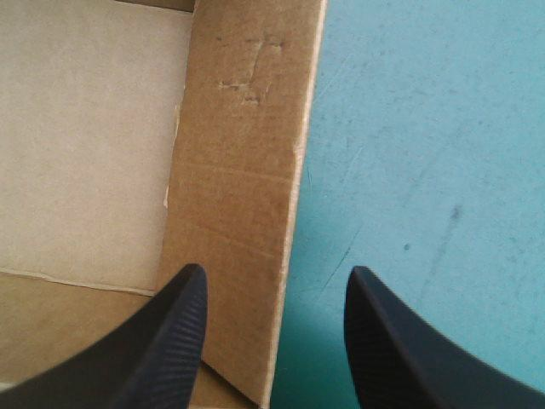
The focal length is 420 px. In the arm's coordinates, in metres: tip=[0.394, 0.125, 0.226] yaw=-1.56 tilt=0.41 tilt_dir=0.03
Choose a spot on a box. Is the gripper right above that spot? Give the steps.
Box: pixel (94, 121)
Spot straight below the gripper: (274, 246)
Gap right in the picture ≈ -0.111 m
Gap up in the picture ≈ 0.075 m
Picture right, in the arm's axes = (cos(yaw), sin(yaw)) = (cos(-1.56), sin(-1.56)) = (0.011, -1.000)
Picture up, in the arm's axes = (-sin(yaw), cos(yaw)) = (1.000, 0.011)
Move = gap right * picture right + gap up * picture up = -0.111 * (0.011, -1.000) + 0.075 * (1.000, 0.011) = (0.074, 0.112) m
Goal = tip + move = (0.394, 0.125) + (0.074, 0.112) = (0.468, 0.237) m
Length of the move = sqrt(0.074^2 + 0.112^2) = 0.134 m
Lined up (within 0.02 m)? 0.134 >= 0.02, so no
